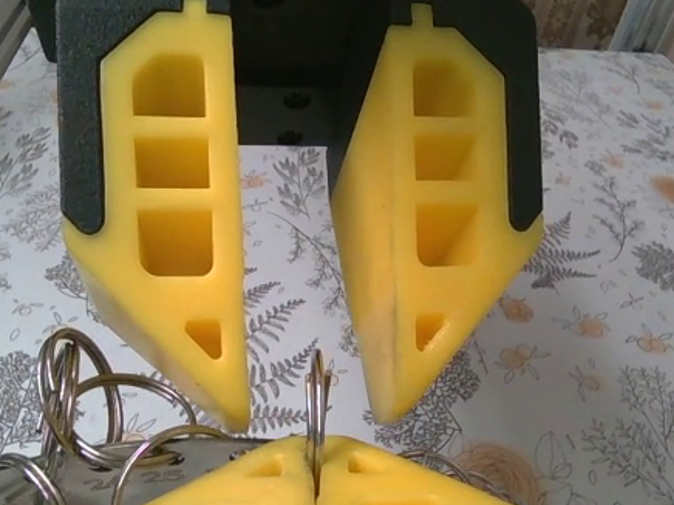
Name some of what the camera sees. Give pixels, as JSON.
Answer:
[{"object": "keyring", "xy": [95, 400]}, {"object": "small ring", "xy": [314, 385]}]

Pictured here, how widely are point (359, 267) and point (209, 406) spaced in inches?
1.63

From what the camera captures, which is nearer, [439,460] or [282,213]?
[439,460]

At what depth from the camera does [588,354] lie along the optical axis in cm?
34.6

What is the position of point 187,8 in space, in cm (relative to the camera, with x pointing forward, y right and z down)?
(9.3, -2.3, -3.8)

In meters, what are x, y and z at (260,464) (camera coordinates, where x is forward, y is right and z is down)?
(0.081, -0.010, 0.028)

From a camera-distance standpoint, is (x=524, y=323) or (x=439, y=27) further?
(x=524, y=323)

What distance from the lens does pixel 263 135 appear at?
152mm

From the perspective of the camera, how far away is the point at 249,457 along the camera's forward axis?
83mm

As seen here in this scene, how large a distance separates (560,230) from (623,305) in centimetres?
7.2

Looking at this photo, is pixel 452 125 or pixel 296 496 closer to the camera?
pixel 296 496

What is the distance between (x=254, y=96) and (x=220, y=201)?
0.06 m

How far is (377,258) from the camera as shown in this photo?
0.344 feet

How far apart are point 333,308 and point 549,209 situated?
0.20 meters

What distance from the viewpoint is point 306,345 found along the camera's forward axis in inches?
12.84

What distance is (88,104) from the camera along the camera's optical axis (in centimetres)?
8.6

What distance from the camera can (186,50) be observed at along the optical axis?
9.1cm

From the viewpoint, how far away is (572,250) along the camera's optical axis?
0.42 metres
